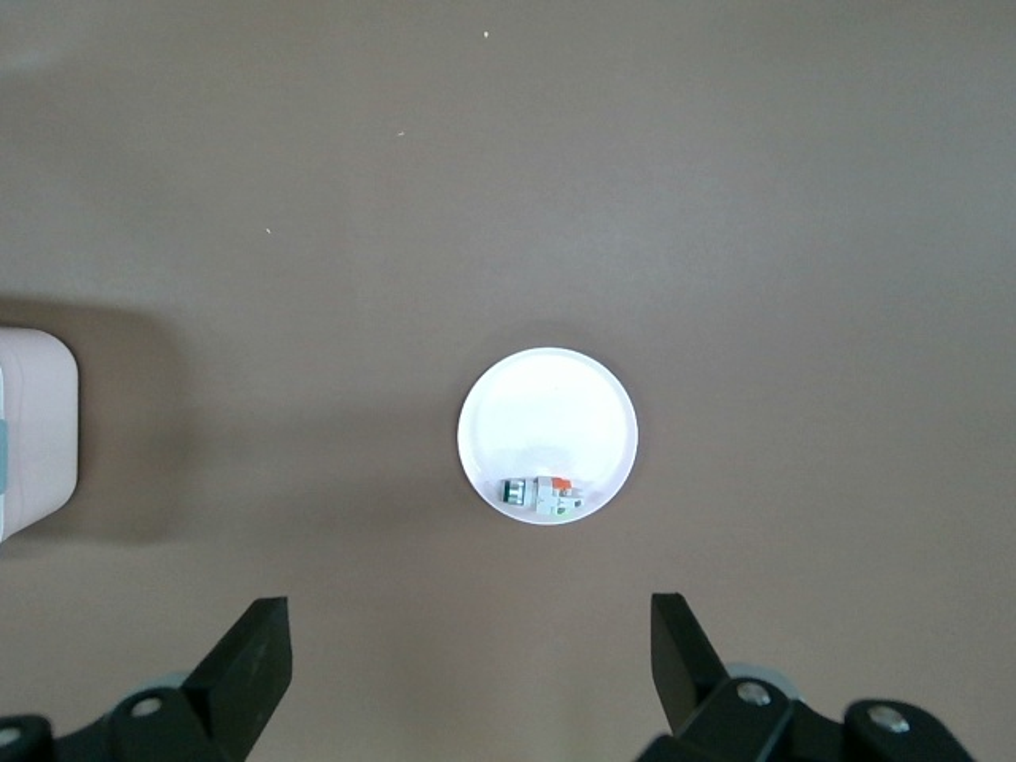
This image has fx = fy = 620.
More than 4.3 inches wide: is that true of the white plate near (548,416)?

yep

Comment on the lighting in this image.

The lighting is soft with gentle shadows, and the inside of the plate looks overexposed.

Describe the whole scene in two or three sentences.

A round white plate lies on a smooth grey-brown surface, and a small, mostly white object with orange, green and dark parts rests near its lower edge. Part of a pale, rounded object with a light blue patch shows at the left edge, casting a soft shadow. Two black gripper fingers reach in from the bottom corners.

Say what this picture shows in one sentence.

A round white plate holding a small white toy-like object with orange and green details sits on a plain grey-brown surface, with dark gripper fingers at the bottom of the view.

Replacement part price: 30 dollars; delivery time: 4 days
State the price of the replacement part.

The replacement part costs 30 dollars.

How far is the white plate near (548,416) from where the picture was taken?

25.3 inches

